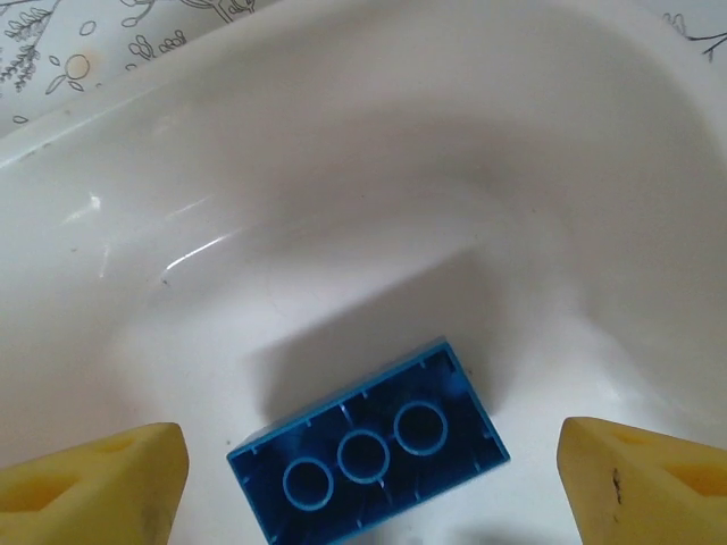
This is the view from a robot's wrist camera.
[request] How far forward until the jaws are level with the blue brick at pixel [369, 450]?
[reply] Approximately 1.4 cm.
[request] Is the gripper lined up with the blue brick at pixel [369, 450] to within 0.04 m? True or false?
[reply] True.
